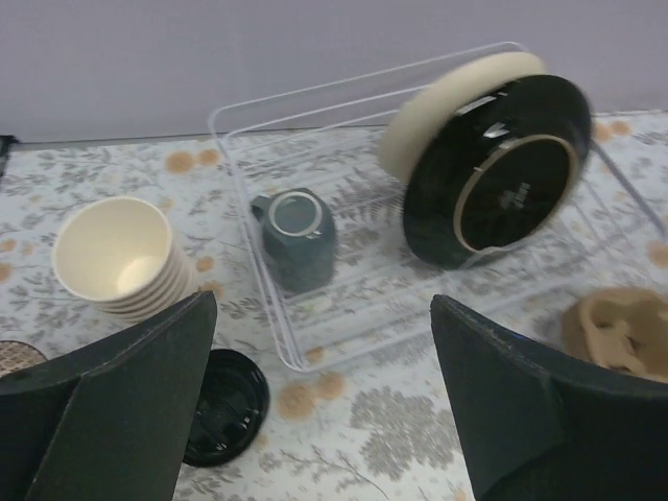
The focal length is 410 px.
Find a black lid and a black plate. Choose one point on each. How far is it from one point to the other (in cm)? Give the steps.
Black lid: at (233, 404), depth ~ 37.5 cm
Black plate: at (504, 162), depth ~ 36.9 cm
Offset in the image plane ~ 33.2 cm
Depth offset = 37.5 - 36.9 = 0.6 cm
Straight-line distance = sqrt(offset in the image plane**2 + depth offset**2) = sqrt(33.2**2 + 0.6**2) = 33.2 cm
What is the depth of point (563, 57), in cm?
53.8
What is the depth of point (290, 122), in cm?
59.0
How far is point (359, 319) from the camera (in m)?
0.475
